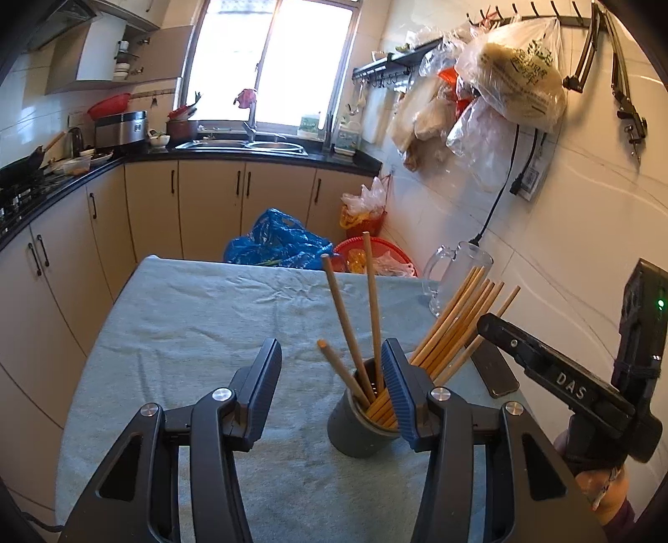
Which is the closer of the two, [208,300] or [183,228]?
[208,300]

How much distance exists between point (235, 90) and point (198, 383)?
190.2 centimetres

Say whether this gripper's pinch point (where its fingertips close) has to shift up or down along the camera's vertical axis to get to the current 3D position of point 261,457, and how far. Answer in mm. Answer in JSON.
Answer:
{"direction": "down", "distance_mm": 155}

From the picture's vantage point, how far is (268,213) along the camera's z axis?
0.859 meters

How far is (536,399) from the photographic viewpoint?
410 mm

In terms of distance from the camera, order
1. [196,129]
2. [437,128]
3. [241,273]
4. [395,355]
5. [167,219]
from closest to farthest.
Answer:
[395,355], [241,273], [437,128], [167,219], [196,129]

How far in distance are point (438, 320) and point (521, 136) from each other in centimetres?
60.7

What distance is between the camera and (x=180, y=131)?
1.191 metres

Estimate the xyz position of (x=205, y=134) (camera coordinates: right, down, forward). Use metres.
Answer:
(-0.877, -0.997, 1.412)

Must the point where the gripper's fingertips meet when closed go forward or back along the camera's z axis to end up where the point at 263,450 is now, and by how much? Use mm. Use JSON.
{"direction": "forward", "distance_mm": 95}

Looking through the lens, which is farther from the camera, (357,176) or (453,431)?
(357,176)

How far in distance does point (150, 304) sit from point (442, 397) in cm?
42.8

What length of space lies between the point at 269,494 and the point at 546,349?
0.271m

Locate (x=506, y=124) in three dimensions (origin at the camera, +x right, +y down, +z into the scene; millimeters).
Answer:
(456, -403, 465)

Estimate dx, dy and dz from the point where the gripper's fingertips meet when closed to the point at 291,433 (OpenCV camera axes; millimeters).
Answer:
(-46, 141, 120)

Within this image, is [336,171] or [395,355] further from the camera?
[336,171]

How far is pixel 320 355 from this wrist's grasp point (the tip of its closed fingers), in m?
0.239

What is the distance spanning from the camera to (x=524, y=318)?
19.26 inches

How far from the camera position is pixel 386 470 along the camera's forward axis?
0.754 feet

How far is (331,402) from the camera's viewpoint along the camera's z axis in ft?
0.978

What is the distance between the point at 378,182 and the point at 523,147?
72.9cm

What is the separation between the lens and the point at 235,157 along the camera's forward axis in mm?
1123

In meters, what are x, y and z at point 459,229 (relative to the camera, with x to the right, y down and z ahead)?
(0.403, -0.155, 0.737)

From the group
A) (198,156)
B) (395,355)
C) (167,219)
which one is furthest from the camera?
(167,219)

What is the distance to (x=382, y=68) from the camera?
0.973m

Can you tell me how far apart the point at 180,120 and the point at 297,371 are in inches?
64.04

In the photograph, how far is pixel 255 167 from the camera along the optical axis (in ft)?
3.863
